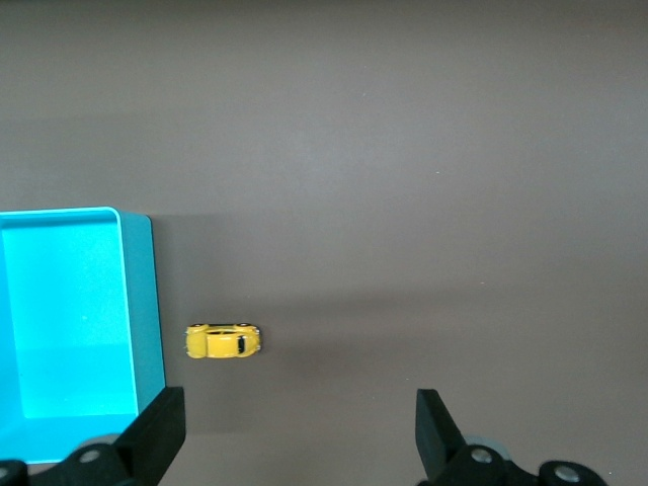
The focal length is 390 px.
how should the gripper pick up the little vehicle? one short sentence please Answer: close the fingers gently across its narrow sides and lift straight up.
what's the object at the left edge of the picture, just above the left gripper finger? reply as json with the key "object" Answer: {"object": "blue tray"}
Please report the distance between the lens and the cyan tray at 144,304. Use centimeters. Answer: 51.8 centimetres
Estimate how far from the lens pixel 575,306 is. Use centimeters. Answer: 56.8 centimetres
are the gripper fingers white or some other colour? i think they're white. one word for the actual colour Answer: black
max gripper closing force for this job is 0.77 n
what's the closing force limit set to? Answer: 0.77 n
